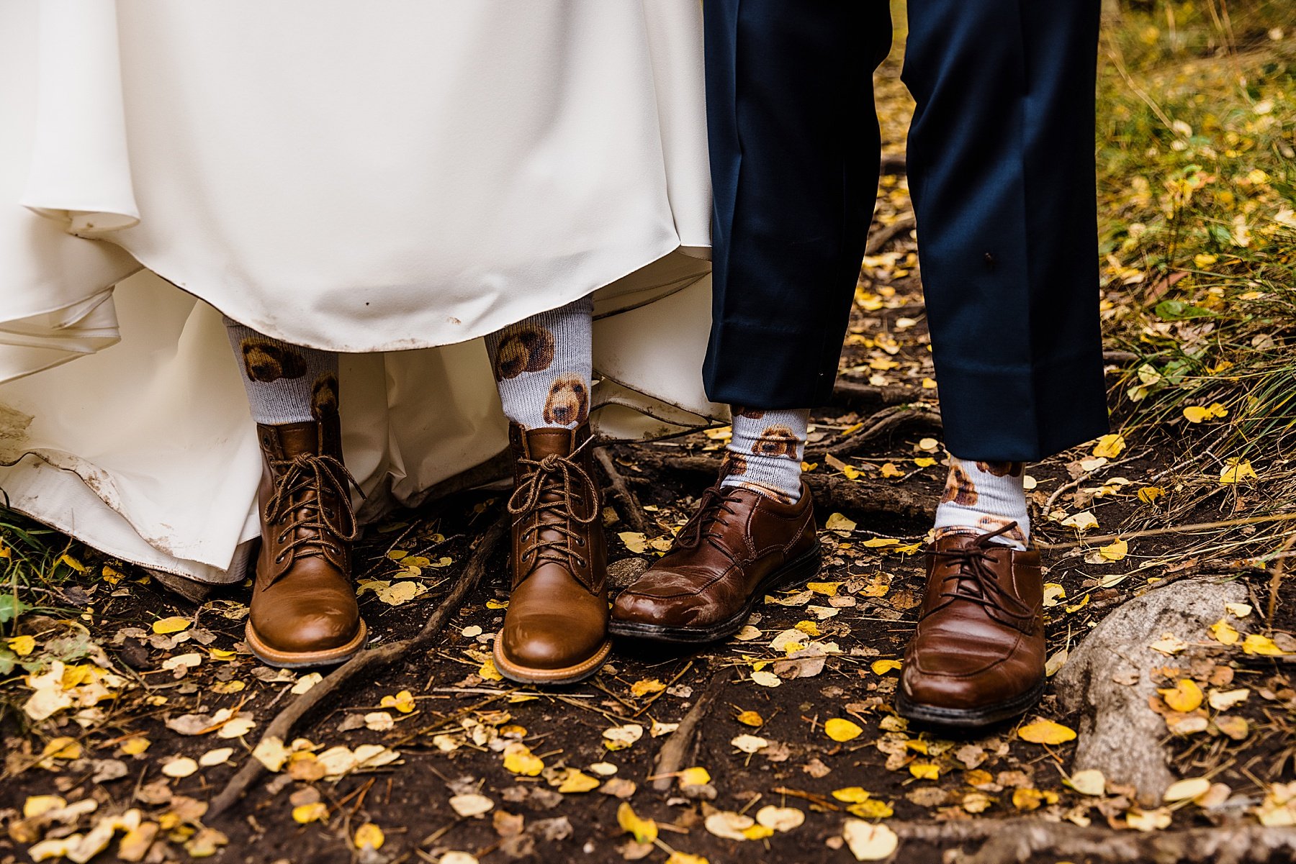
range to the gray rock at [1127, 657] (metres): 1.38
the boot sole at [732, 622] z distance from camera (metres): 1.53
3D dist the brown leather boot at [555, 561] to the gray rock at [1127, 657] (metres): 0.56
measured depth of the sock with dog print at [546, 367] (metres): 1.52
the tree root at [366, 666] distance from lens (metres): 1.45
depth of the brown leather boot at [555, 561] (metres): 1.50
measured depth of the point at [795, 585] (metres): 1.66
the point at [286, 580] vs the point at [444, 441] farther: point at [444, 441]
